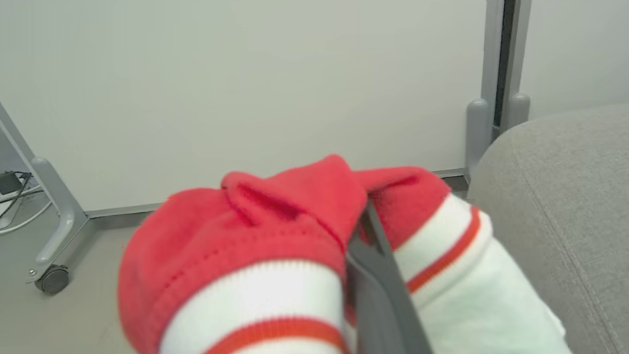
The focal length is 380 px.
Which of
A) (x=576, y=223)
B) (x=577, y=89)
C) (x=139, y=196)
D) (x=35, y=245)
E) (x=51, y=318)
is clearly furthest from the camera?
(x=35, y=245)

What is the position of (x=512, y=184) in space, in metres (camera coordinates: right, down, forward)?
(0.208, 0.008, 0.380)

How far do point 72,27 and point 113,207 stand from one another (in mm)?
428

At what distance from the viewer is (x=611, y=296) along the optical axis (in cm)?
23.9

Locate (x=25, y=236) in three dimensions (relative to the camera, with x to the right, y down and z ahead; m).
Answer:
(-0.787, 0.162, 1.064)

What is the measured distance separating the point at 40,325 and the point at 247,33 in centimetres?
71.9

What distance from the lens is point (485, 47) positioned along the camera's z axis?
0.66 metres

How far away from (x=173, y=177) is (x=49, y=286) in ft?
1.14

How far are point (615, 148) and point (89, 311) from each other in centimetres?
93.0

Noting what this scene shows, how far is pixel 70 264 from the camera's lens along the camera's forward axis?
92.8 centimetres

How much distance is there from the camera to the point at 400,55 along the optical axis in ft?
2.23

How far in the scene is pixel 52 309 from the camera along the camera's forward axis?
81.7cm

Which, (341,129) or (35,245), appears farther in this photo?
(35,245)

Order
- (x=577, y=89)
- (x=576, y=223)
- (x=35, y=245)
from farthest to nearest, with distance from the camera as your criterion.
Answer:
(x=35, y=245)
(x=577, y=89)
(x=576, y=223)

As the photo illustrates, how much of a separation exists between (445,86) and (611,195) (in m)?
0.45

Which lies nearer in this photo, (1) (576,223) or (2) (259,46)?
(1) (576,223)

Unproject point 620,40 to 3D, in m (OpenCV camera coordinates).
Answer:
(0.550, -0.247, 0.624)

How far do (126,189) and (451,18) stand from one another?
79.2cm

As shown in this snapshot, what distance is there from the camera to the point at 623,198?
11.39 inches

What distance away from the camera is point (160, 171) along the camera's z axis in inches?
34.43

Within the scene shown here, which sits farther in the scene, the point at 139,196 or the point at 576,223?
the point at 139,196

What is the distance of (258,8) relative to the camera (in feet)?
2.14

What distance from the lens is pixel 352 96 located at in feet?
2.40
